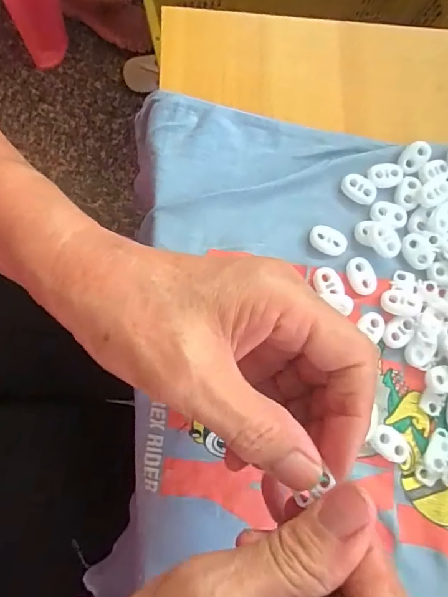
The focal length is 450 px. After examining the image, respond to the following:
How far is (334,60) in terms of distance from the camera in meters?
0.31

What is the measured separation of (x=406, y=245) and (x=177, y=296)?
0.17 m

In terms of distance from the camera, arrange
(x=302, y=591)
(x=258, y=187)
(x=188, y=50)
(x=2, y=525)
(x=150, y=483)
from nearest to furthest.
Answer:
(x=302, y=591), (x=150, y=483), (x=258, y=187), (x=188, y=50), (x=2, y=525)

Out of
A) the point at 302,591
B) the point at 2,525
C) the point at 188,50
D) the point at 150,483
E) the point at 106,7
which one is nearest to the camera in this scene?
the point at 302,591

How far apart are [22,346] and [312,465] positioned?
0.30m

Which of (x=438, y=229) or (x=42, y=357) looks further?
(x=42, y=357)

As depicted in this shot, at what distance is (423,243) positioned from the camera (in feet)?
0.89

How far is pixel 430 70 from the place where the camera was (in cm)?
30.6

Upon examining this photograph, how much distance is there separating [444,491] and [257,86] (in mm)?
289

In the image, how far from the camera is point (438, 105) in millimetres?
321

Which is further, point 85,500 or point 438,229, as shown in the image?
point 85,500

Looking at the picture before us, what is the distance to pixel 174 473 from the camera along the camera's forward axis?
0.24 metres

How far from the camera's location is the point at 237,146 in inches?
10.84

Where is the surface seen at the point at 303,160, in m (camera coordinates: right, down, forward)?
(0.050, -0.087, 0.274)

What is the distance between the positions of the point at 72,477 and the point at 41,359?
101mm

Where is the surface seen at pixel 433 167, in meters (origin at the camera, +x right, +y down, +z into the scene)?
(0.132, -0.083, 0.280)

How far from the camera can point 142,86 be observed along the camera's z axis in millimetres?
824

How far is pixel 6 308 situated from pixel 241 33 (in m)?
0.28

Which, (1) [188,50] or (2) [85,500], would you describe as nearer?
(1) [188,50]

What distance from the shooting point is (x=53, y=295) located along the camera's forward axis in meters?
0.17

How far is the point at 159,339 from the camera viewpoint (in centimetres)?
15.4

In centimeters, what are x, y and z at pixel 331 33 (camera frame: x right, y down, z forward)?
(7.3, -18.2, 29.6)

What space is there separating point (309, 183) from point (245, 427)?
170 millimetres
